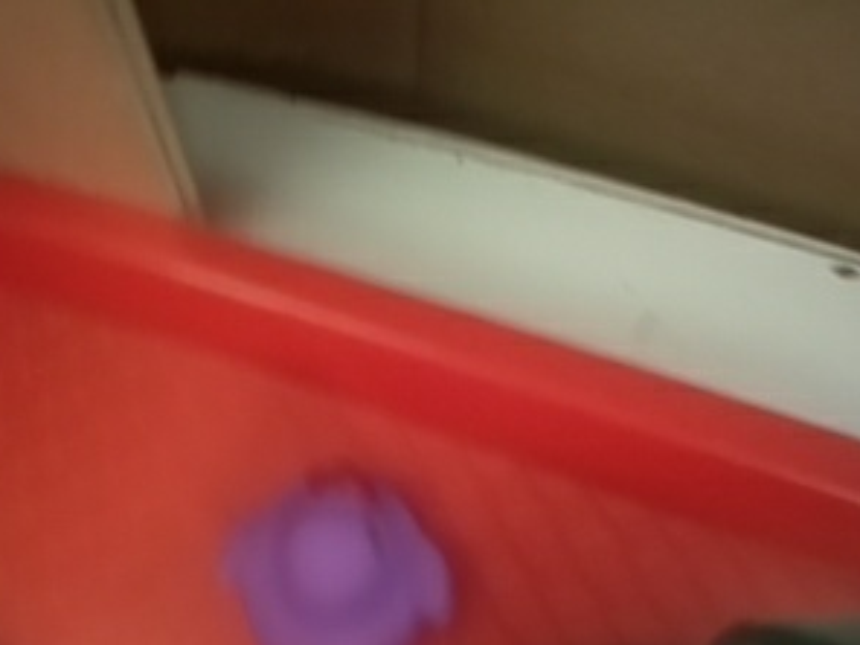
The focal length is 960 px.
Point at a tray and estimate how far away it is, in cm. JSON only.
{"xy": [27, 475], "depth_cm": 16.7}
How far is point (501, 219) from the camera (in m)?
0.181
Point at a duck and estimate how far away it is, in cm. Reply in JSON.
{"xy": [338, 576], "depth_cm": 13.8}
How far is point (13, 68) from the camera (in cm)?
13.3
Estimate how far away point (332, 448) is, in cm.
16.6
